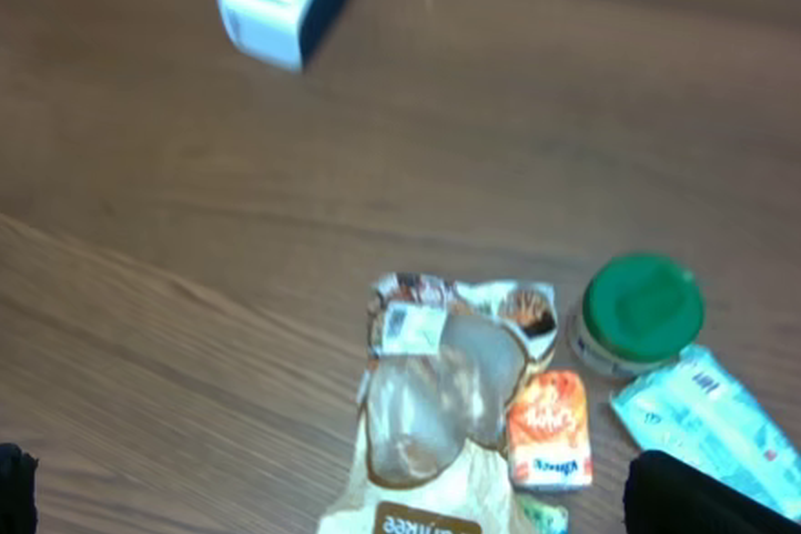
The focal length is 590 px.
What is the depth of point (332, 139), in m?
0.531
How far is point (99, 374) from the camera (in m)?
0.494
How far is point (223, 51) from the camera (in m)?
0.591
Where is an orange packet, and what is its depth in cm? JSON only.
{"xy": [550, 449], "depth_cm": 38.8}
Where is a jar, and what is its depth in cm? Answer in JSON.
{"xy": [638, 316], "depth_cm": 35.1}
